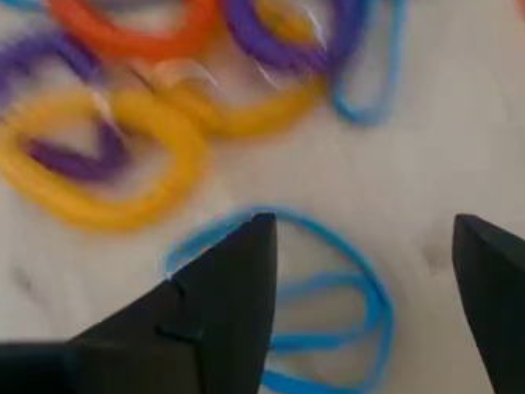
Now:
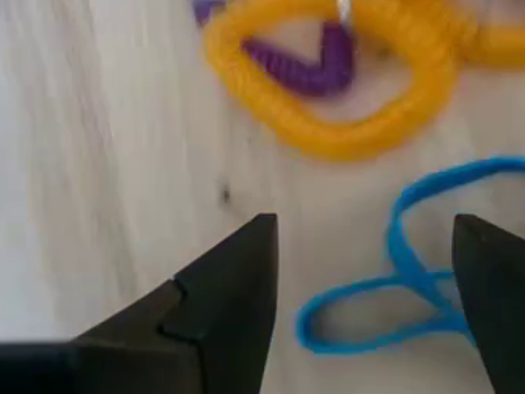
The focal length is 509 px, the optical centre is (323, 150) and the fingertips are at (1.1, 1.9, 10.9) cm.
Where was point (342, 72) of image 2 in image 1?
[115, 160]
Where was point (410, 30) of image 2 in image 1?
[165, 119]
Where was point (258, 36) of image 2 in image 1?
[38, 137]
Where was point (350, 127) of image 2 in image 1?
[128, 204]
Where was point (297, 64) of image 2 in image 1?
[76, 157]
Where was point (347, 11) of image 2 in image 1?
[111, 109]
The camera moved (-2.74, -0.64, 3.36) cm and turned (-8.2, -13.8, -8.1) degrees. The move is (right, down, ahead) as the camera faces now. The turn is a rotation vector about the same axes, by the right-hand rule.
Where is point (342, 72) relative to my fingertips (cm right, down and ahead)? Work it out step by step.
In image 1: (115, 160)
Lens distortion: small
With the camera's turn undone = (115, 160) rotated by (8.2, 13.8, 8.1) degrees = (252, 69)
Disparity in x = 252 - 342 = -90 px
Pixels from centre = 252 - 323 = -71 px
Depth = (focal length * move right - pixels from centre * move ahead) / disparity = (509 * (-2.74) - (-71) * 3.36) / (-90) = (-1394.66 - (-238.56)) / (-90) = -1156.1 / (-90) = 12.8 cm
Right of the camera = (x - centre x) * depth / focal length = (342 - 323) * 12.8 / 509 = 0.5 cm
Down from the camera = (y - centre y) * depth / focal length = (72 - 150) * 12.8 / 509 = -2.0 cm
Offset = (right, down, depth) - fingertips = (0.5, -2.0, 12.8) - (1.1, 1.9, 10.9) = (-0.6, -3.9, 1.9) cm
Would closing now pinch that exact spot? no
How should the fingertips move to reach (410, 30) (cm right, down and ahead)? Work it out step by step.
In image 1: (165, 119)
Lens distortion: small
With the camera's turn undone = (165, 119) rotated by (8.2, 13.8, 8.1) degrees = (301, 34)
Disparity in x = 301 - 410 = -109 px
Pixels from centre = 301 - 323 = -22 px
Depth = (focal length * move right - pixels from centre * move ahead) / disparity = (509 * (-2.74) - (-22) * 3.36) / (-109) = (-1394.66 - (-73.92)) / (-109) = -1320.74 / (-109) = 12.1 cm
Right of the camera = (x - centre x) * depth / focal length = (410 - 323) * 12.1 / 509 = 2.1 cm
Down from the camera = (y - centre y) * depth / focal length = (30 - 150) * 12.1 / 509 = -2.9 cm
Offset = (right, down, depth) - fingertips = (2.1, -2.9, 12.1) - (1.1, 1.9, 10.9) = (1.0, -4.8, 1.2) cm
Would closing now pinch that exact spot? no
